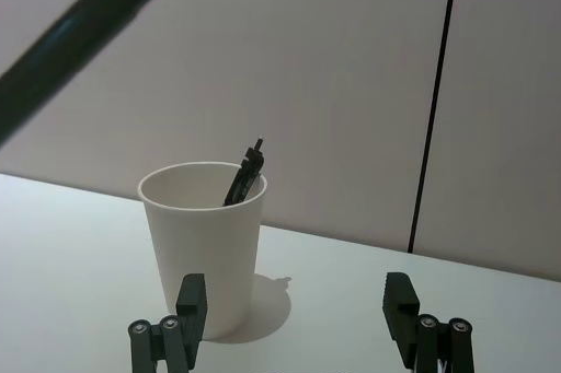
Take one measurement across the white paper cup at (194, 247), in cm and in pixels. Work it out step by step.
Actual span ≈ 7.2 cm
Edge pixels: (154, 242), (256, 256)
Span in the image = √((256 - 154)² + (256 - 242)²) = 103 px
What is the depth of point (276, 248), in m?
0.443
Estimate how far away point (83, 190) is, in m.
0.572
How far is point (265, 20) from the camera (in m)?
0.402
